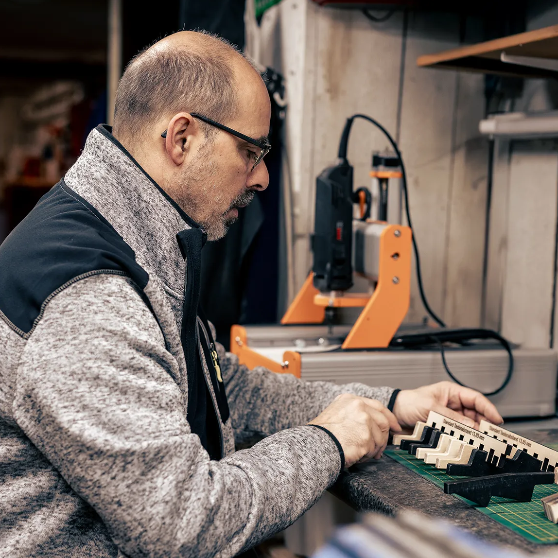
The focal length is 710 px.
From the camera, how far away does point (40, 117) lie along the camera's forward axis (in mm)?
8990

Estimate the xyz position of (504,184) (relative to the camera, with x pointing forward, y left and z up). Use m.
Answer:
(1.96, -0.62, 0.26)

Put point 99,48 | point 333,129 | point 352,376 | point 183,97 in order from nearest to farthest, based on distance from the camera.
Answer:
point 183,97 → point 352,376 → point 333,129 → point 99,48

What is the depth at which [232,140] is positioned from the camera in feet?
3.71

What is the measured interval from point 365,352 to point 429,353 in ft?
0.47

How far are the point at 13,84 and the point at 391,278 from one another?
29.1ft

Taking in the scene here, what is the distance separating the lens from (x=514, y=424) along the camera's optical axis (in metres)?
1.53

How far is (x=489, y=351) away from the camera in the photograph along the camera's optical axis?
1.59 meters

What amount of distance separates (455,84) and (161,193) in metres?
1.29

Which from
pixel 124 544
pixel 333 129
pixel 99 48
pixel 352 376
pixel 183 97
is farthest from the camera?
pixel 99 48

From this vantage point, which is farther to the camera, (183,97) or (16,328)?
(183,97)

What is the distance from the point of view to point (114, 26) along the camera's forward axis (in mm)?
3727

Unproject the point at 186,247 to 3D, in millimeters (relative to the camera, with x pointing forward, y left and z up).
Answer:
(1066, 140, 47)

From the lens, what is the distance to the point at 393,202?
1.75m

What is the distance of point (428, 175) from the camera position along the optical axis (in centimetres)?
206

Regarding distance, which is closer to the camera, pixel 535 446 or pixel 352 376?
pixel 535 446

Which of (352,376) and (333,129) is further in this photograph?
(333,129)

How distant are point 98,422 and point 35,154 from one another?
24.2 ft

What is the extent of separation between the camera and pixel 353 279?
185 cm

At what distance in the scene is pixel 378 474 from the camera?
3.63 ft

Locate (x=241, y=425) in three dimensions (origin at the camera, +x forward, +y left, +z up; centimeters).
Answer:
(141, 7, -29)

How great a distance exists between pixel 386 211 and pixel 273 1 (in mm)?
910

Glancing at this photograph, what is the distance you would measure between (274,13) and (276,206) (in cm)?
64
